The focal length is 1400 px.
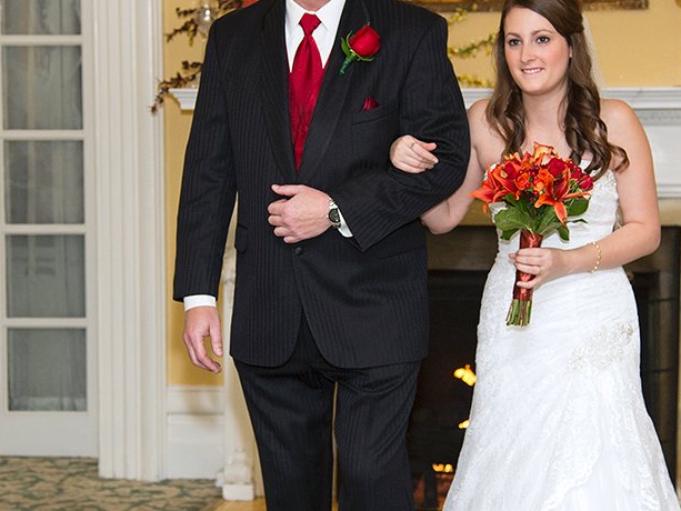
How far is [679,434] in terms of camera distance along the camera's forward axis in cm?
538

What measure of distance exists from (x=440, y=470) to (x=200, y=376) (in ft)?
3.64

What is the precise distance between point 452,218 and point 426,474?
85.9 inches

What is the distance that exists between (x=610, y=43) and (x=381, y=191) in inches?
102

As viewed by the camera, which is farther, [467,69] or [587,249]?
[467,69]

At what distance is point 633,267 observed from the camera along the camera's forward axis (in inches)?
211

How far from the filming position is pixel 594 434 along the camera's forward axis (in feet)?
10.3

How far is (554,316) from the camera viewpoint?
3318 millimetres

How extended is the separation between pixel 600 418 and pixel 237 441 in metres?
2.68

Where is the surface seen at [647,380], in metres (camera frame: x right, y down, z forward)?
(1.18, 0.48, 5.36)

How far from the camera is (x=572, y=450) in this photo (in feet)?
10.2

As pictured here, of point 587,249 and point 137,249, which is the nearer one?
point 587,249

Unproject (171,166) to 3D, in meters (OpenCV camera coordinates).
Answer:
(-0.69, -0.37, 5.79)

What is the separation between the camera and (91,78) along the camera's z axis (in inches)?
231

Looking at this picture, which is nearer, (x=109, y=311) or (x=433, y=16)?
(x=433, y=16)

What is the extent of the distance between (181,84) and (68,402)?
163cm

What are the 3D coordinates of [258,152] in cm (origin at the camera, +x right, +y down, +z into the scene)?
(-19, -24, 329)

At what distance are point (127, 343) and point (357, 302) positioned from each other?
279 cm

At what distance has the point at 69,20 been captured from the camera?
20.1ft

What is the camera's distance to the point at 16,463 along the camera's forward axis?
20.2 ft

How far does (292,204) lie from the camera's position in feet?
10.3
